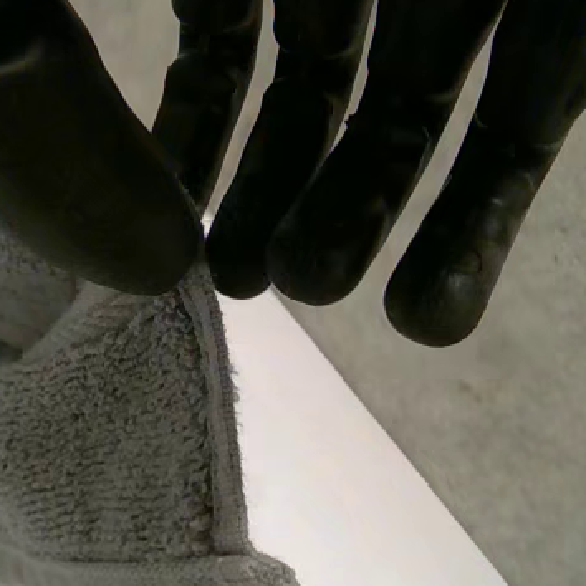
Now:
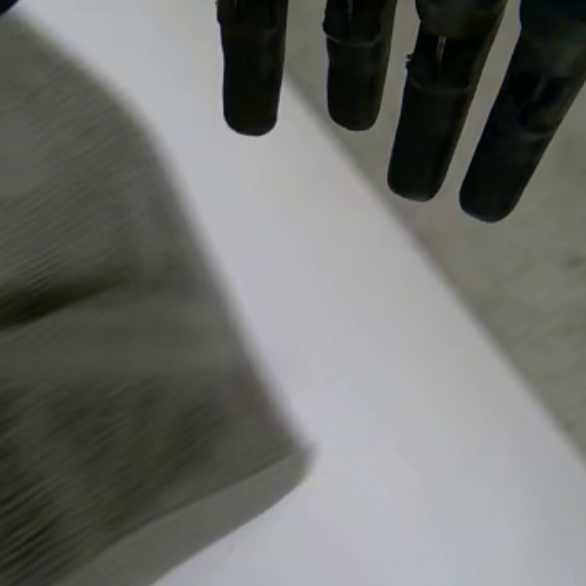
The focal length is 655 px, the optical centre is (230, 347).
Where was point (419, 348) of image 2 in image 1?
[326, 462]
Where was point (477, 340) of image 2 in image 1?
[389, 452]
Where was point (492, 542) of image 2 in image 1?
out of view
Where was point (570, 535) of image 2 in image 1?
out of view
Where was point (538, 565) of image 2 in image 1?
out of view
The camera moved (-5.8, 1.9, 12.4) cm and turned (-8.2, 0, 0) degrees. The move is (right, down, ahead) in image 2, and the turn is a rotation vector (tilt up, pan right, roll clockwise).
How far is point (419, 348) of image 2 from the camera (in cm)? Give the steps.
In image 1: (326, 462)
Lens distortion: small
Corrected for the turn = (326, 462) rotated by (8.2, 0, 0) degrees = (325, 367)
Disparity in x = 325 - 419 = -94 px
Pixels from centre = 325 - 230 = 95 px
Depth = (focal length * move right - pixels from centre * move ahead) / disparity = (655 * (-5.8) - 95 * 12.4) / (-94) = (-3799 - 1178) / (-94) = -4977 / (-94) = 52.9 cm
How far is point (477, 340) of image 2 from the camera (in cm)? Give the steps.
In image 1: (389, 452)
Lens distortion: small
Corrected for the turn = (389, 452) rotated by (8.2, 0, 0) degrees = (387, 357)
Disparity in x = 387 - 477 = -90 px
Pixels from centre = 387 - 230 = 157 px
Depth = (focal length * move right - pixels from centre * move ahead) / disparity = (655 * (-5.8) - 157 * 12.4) / (-90) = (-3799 - 1946.8) / (-90) = -5745.8 / (-90) = 63.8 cm
